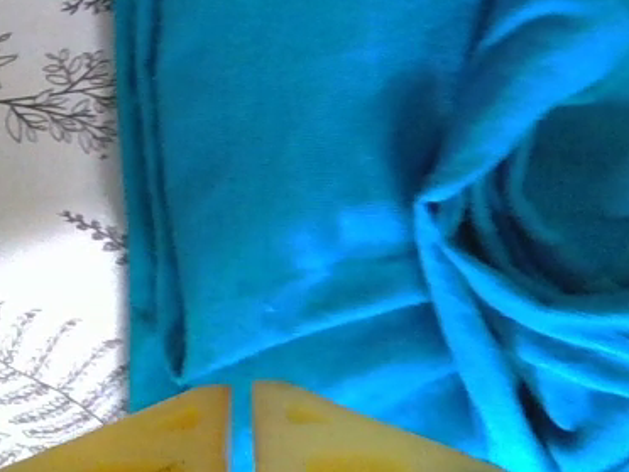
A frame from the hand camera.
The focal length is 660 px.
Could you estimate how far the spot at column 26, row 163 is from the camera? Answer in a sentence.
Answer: The spot at column 26, row 163 appears at a camera distance of 10.7 centimetres.
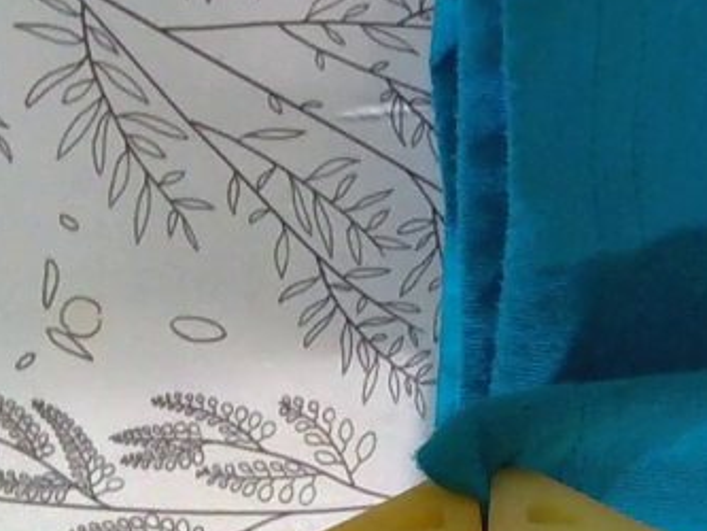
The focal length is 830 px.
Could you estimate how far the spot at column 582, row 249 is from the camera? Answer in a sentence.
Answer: The spot at column 582, row 249 appears at a camera distance of 11.3 centimetres.
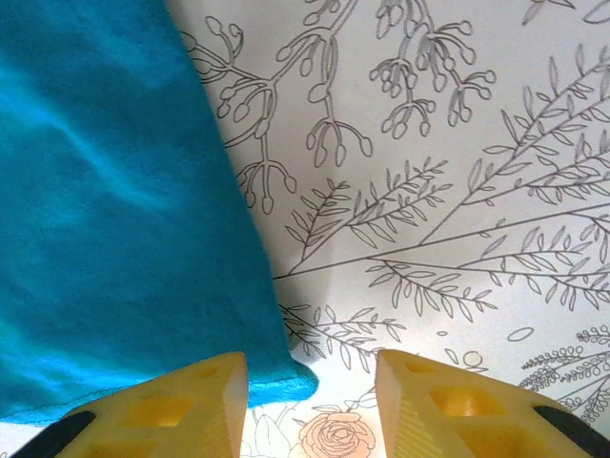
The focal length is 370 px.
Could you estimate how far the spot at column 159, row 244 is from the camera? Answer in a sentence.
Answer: The spot at column 159, row 244 appears at a camera distance of 11.0 centimetres.
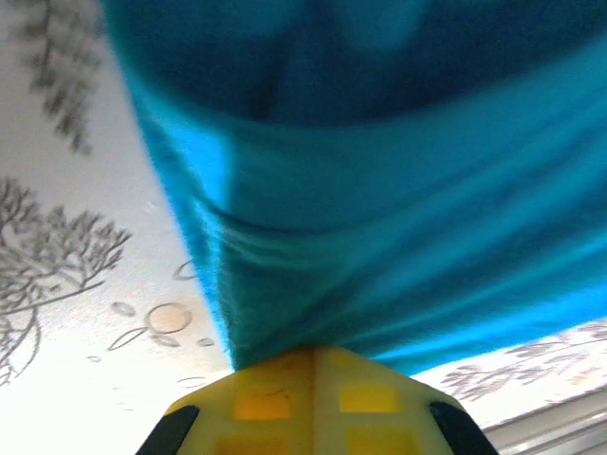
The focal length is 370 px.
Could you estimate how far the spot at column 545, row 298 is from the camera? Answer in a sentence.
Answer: The spot at column 545, row 298 appears at a camera distance of 11.8 centimetres.
